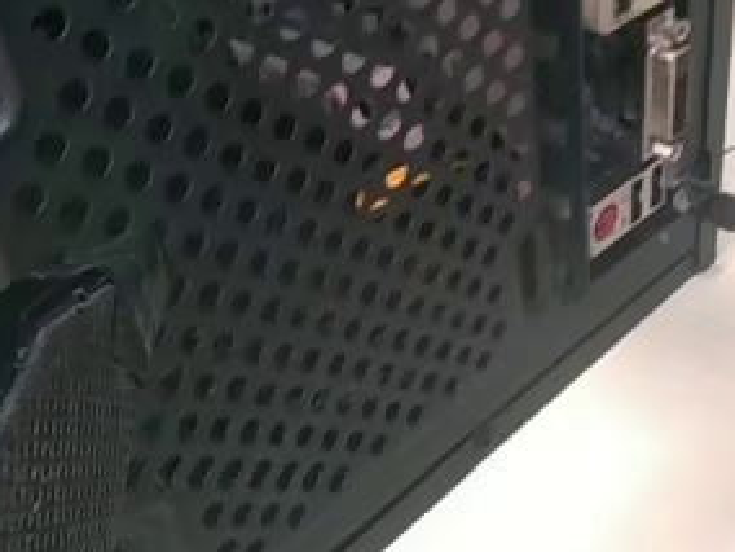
* **distance from camera to the surface at (24,498) (cm):** 7
* **the surface at (283,32)–the surface at (187,213) distance (cm):** 3
* **which farther the surface at (130,335) vs the surface at (586,361):** surface at (586,361)
* **the surface at (40,405) camera distance (cm):** 7
